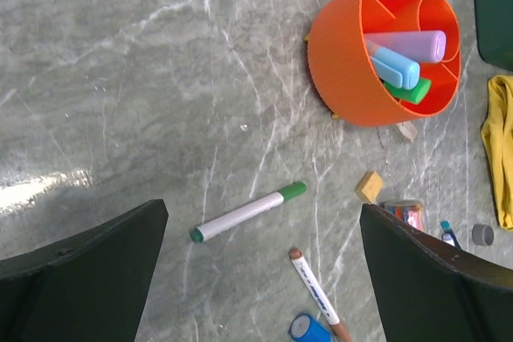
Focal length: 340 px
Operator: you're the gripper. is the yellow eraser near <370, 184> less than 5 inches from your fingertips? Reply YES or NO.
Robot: NO
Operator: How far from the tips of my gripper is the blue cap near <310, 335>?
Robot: 8.6 inches
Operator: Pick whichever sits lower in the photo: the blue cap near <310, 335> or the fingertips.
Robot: the blue cap near <310, 335>
